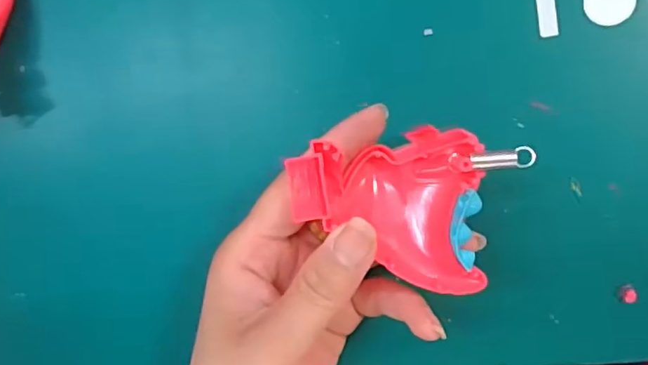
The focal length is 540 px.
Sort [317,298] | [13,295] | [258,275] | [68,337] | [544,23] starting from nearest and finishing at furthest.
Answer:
1. [317,298]
2. [258,275]
3. [544,23]
4. [13,295]
5. [68,337]

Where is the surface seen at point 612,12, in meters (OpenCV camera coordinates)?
(0.121, -0.071, 0.239)

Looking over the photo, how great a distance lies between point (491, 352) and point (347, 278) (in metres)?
0.094

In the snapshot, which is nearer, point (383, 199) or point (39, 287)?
point (383, 199)

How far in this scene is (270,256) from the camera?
0.210 m

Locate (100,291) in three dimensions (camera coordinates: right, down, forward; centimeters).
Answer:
(-27.7, 13.5, 65.3)

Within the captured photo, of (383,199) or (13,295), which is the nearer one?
(383,199)

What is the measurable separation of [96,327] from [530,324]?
564mm

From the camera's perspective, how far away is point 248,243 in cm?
20.8

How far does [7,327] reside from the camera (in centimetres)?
55.8

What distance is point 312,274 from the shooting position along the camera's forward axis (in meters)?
0.190

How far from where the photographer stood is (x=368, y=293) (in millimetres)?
221

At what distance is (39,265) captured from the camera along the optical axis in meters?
0.584

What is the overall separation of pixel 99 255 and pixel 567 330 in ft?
1.824

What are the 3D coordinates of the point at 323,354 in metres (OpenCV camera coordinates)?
(0.000, 0.076, 0.234)

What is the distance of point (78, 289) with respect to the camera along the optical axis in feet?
2.057

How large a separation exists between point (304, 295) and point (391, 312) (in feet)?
0.148

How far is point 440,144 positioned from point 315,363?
106 mm

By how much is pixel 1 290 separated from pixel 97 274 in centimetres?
12.0

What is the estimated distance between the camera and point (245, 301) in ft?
0.661

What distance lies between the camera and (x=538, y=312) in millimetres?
244

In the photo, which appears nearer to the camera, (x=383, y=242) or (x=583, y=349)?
(x=383, y=242)

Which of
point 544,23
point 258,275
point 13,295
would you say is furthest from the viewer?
point 13,295
